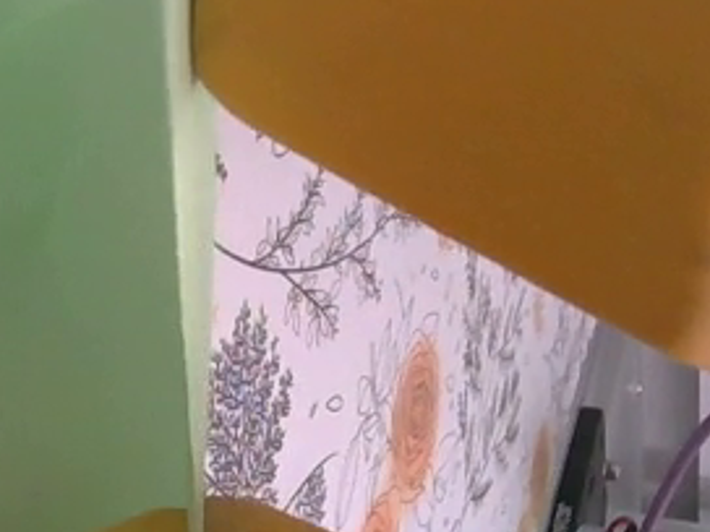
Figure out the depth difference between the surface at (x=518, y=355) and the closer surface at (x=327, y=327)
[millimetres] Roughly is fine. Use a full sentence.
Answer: Subtracting the depth of the surface at (x=327, y=327) from that of the surface at (x=518, y=355) gives 174 millimeters.
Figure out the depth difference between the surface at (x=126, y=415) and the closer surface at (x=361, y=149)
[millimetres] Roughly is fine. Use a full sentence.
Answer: Subtracting the depth of the surface at (x=361, y=149) from that of the surface at (x=126, y=415) gives 22 millimeters.
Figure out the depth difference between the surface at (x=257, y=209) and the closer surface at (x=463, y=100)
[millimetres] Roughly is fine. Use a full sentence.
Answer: Subtracting the depth of the surface at (x=463, y=100) from that of the surface at (x=257, y=209) gives 113 millimeters.
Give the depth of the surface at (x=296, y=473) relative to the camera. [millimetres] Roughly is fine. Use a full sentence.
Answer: The surface at (x=296, y=473) has a depth from the camera of 197 millimeters.
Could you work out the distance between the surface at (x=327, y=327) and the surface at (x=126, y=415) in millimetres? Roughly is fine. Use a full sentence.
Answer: The distance of the surface at (x=327, y=327) from the surface at (x=126, y=415) is about 121 millimeters.
